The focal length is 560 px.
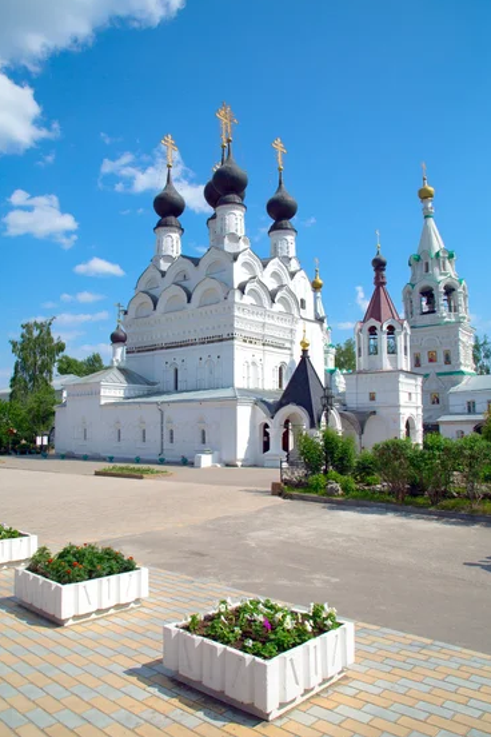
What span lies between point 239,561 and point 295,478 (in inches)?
288

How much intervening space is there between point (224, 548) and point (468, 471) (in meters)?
5.30

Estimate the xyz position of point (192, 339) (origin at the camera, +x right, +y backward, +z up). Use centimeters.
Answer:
(-285, -3015, 155)

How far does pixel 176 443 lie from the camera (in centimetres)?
2726

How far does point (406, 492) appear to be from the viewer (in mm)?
12105

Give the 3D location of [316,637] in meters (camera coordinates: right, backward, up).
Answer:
(0.49, -3.90, -1.86)

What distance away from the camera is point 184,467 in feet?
79.4

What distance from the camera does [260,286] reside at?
2983 cm

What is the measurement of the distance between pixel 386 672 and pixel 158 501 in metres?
9.81

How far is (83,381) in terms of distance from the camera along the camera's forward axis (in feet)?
106

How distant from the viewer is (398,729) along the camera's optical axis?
3.39m

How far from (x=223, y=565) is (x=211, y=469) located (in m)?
16.1

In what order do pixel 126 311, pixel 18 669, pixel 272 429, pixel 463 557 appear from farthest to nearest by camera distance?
pixel 126 311 → pixel 272 429 → pixel 463 557 → pixel 18 669

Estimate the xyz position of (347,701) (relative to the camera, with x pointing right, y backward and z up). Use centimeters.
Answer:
(68, -374, -220)

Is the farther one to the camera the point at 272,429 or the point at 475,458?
the point at 272,429

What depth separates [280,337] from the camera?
30.7 metres

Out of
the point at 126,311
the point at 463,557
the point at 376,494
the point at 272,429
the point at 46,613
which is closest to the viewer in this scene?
the point at 46,613

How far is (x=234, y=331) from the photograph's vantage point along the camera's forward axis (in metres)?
27.9

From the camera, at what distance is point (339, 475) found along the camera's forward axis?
45.1 ft

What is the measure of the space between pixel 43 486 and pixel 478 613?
14185 mm

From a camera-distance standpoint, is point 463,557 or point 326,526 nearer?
point 463,557

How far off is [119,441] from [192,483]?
14.1m

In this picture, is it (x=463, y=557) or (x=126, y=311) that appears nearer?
(x=463, y=557)
